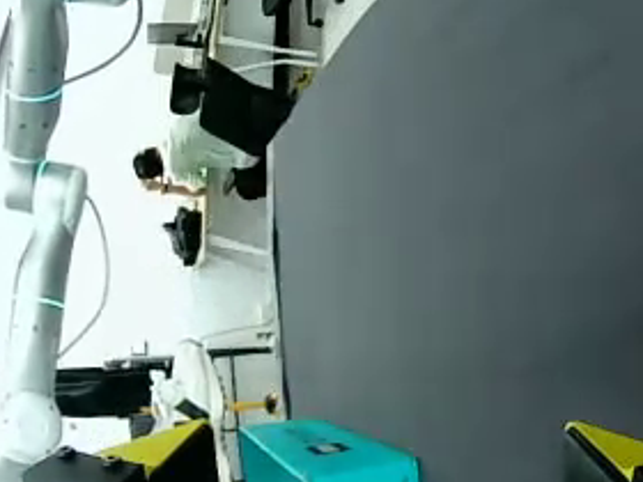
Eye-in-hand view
Relative to the camera, the spot at <249, 453> sits at a depth of 0.880m.
A string stretched from the spot at <577, 193> to the spot at <405, 400> would measure 0.372m.
The estimated depth of the spot at <577, 193> from the camera is 0.357m.
Compared with the spot at <515, 338>, the spot at <3, 253> is farther from the lens by 2.575m.
The range from the camera to the spot at <405, 400> is 0.611m.
Weighing the spot at <600, 12> against the spot at <155, 177> for camera distance, the nearer is the spot at <600, 12>.
